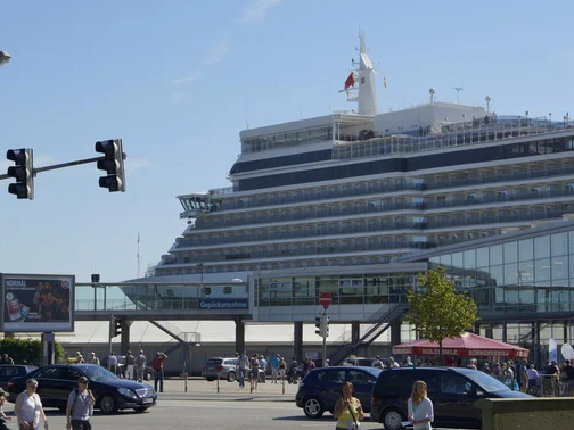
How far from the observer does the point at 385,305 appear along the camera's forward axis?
233ft

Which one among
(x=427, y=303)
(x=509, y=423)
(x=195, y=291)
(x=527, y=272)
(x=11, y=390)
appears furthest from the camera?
(x=195, y=291)

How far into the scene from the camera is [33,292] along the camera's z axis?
47.4 meters

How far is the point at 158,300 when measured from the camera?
69.8 metres

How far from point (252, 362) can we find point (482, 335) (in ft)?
52.0

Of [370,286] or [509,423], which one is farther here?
[370,286]

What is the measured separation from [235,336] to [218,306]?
24.1ft

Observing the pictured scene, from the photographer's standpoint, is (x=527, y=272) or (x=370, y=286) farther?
(x=370, y=286)

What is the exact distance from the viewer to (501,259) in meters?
55.5

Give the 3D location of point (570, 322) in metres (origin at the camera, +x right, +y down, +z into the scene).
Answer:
(12.91, 4.91, 50.95)

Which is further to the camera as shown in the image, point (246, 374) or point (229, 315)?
point (229, 315)

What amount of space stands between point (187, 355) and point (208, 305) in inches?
154

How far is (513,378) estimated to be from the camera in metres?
37.0

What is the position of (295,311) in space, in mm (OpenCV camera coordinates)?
(562, 6336, 73556)

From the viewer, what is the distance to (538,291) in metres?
52.1

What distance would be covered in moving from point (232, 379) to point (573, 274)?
2109 cm

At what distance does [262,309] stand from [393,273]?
31.9ft

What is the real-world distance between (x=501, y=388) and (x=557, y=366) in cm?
1775

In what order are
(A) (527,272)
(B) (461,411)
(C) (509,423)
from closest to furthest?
(C) (509,423) → (B) (461,411) → (A) (527,272)

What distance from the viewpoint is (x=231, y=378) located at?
61.6m

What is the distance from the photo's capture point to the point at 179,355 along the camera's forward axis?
75.2 m

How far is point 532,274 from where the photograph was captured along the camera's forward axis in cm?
5245

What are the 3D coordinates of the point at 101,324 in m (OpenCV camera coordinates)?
(-12.99, 7.71, 78.44)
